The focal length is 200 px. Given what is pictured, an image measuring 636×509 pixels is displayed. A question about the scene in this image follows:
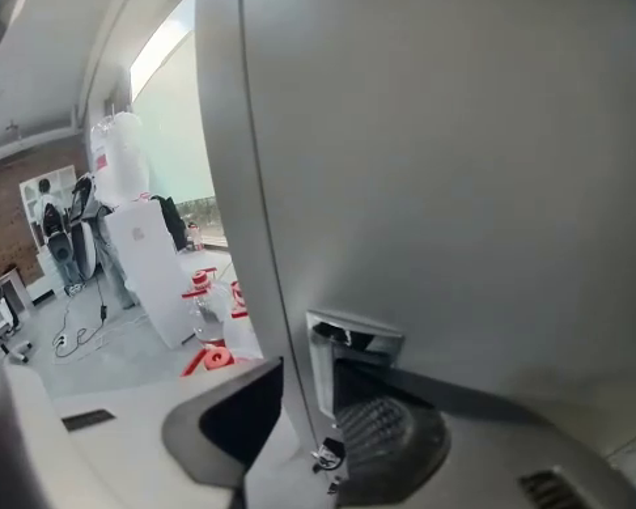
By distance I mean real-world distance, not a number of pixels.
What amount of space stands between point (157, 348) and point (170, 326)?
8.86 inches

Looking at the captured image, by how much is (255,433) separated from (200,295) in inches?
31.22

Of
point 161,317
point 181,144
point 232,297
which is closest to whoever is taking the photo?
point 232,297

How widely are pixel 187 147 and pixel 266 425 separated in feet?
5.370

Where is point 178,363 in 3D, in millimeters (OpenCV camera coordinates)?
(-787, 616, 877)

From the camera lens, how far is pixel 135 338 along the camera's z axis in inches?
39.74

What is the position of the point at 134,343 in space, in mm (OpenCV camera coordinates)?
(-1261, 608, 964)

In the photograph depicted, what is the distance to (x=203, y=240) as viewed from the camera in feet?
4.674

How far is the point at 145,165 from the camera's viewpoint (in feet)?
2.623

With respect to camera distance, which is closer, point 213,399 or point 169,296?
point 213,399

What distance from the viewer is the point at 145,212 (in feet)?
2.526

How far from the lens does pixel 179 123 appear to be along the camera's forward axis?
3.570ft

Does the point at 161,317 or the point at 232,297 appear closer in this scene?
the point at 232,297

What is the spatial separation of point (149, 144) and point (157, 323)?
1.605 meters

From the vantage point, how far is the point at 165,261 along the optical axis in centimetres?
89.4

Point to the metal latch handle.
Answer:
[355, 340]

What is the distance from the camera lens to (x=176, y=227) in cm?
138.9

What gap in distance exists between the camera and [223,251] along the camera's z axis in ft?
4.335
